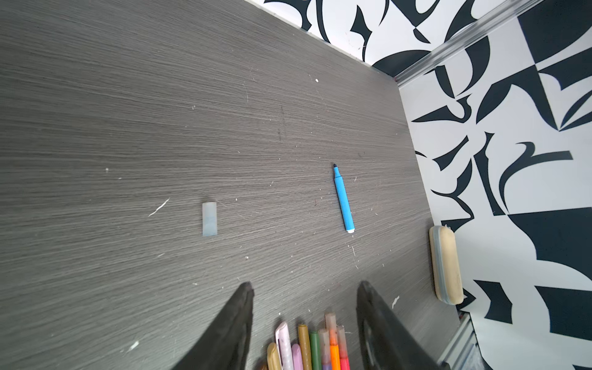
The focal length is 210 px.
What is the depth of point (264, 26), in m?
0.385
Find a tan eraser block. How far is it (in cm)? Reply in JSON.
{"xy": [446, 266], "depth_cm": 52.3}
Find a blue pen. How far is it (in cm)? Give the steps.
Pixel: (342, 200)
Edges: (334, 164), (351, 232)
Span in the image = sqrt((351 - 334)^2 + (232 - 164)^2) = 70 px
True span ≈ 12.3 cm
Distance from the camera = focal length * true span / span in the image = 210 * 12.3 / 70 = 36.9 cm
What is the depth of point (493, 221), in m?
0.568
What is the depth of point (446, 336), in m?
0.512
